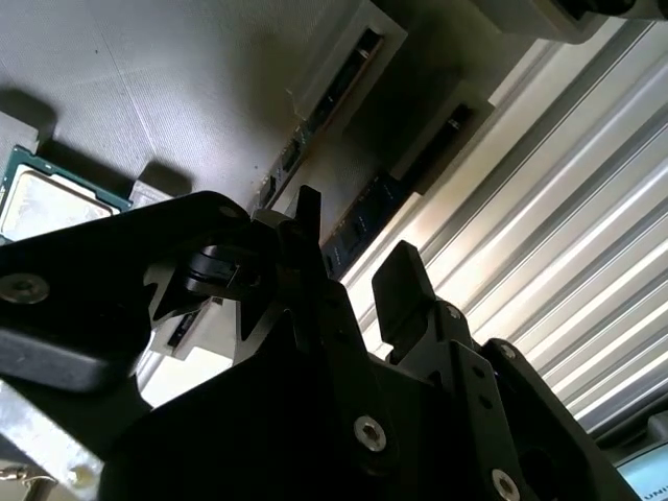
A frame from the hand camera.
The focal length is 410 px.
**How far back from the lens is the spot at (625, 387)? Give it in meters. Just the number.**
0.258

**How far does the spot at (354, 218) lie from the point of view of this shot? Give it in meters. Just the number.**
0.158

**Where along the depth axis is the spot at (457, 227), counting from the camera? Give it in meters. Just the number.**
0.179

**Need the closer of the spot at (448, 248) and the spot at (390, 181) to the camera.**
spot at (390, 181)

